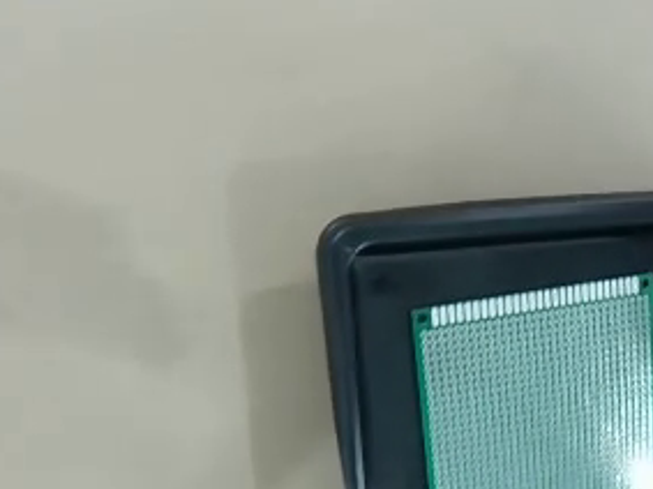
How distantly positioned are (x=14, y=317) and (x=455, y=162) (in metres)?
0.133

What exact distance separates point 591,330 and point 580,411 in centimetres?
2.6

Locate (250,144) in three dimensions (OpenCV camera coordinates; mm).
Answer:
(-21, -28, 229)

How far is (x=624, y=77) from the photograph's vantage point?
0.245 meters

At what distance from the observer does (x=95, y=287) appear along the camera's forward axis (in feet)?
0.739

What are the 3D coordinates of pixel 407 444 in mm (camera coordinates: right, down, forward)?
(24, 59, 242)

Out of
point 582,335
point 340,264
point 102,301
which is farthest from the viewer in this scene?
point 582,335

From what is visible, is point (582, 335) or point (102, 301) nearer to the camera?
point (102, 301)

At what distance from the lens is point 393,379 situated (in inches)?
9.45

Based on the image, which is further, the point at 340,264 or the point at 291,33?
the point at 291,33

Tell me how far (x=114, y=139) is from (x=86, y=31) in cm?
3.2

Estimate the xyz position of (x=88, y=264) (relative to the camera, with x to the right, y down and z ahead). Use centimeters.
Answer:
(-6.6, 0.4, 22.5)

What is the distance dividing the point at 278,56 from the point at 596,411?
0.477ft

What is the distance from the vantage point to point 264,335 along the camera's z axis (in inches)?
9.20

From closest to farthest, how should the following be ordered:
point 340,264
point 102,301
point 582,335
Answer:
point 340,264
point 102,301
point 582,335

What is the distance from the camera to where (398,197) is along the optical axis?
237mm

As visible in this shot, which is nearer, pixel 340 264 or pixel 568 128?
pixel 340 264

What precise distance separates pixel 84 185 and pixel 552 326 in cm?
14.3

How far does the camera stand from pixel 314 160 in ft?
0.763

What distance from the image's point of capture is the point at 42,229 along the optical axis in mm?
222

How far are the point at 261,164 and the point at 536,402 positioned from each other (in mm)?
110

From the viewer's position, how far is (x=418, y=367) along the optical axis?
24.1 centimetres

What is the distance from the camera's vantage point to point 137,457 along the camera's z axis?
231mm
